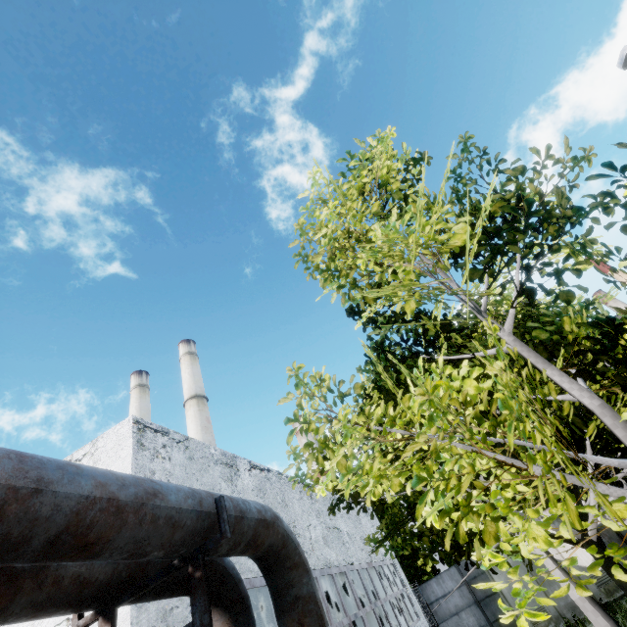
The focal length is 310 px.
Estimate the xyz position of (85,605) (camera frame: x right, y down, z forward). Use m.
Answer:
(-2.03, 2.60, 2.79)

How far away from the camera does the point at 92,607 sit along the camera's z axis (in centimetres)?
287

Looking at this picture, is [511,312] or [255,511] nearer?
[255,511]

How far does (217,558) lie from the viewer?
4160mm

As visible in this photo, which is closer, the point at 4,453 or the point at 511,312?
the point at 4,453

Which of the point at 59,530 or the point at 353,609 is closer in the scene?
the point at 59,530

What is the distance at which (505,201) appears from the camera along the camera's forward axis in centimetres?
427

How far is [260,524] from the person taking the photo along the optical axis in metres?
3.77

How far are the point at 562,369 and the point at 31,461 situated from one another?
5.33 m

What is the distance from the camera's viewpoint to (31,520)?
6.01 ft

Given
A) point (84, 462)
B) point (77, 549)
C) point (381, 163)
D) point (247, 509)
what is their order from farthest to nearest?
1. point (84, 462)
2. point (381, 163)
3. point (247, 509)
4. point (77, 549)

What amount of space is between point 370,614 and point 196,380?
24.5m

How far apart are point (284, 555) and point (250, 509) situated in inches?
36.1

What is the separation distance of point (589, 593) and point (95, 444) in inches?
283

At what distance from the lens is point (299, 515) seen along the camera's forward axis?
996 centimetres

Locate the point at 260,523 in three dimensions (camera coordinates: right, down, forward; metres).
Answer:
(-0.64, 2.53, 3.77)

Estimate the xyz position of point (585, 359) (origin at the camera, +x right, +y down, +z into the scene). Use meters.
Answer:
(3.84, 0.64, 4.43)

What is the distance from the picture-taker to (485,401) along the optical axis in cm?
270

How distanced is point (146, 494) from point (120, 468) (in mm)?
3695

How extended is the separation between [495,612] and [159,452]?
2235cm

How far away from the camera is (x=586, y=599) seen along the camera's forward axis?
8875 millimetres

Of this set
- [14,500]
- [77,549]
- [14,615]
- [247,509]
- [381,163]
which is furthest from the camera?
[381,163]

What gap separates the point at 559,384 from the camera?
11.5ft
